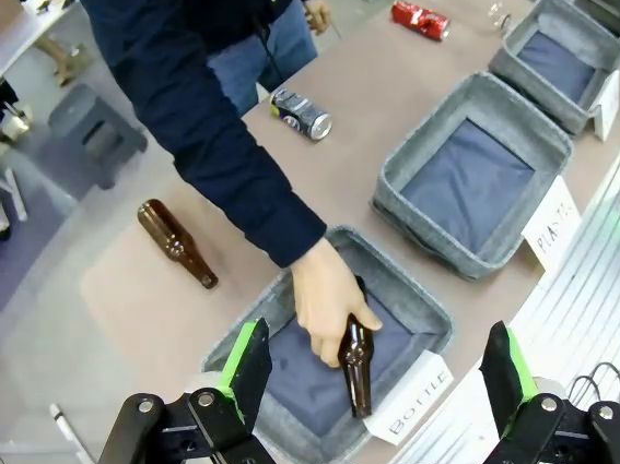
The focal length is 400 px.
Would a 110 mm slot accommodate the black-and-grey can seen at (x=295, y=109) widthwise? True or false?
true
